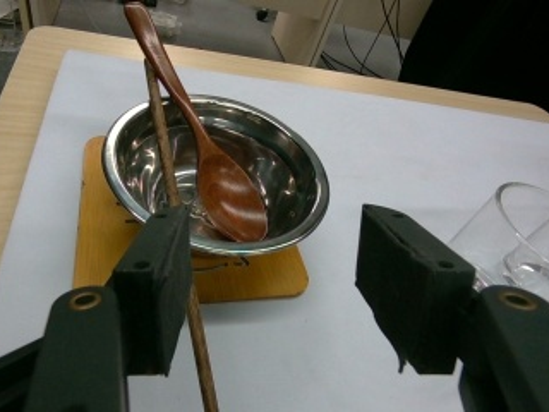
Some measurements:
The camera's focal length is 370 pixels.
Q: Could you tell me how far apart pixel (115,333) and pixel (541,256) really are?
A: The distance is about 8.3 inches.
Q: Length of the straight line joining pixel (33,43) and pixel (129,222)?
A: approx 10.8 inches
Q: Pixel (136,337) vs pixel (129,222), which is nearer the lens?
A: Pixel (136,337), it seems.
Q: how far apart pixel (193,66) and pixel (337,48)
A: ~83.6 inches
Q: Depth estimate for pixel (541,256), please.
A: 7.7 inches or so.
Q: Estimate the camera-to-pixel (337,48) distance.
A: 91.8 inches or so.
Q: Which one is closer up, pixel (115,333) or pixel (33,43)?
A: pixel (115,333)
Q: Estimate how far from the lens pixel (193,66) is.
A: Approximately 16.8 inches.
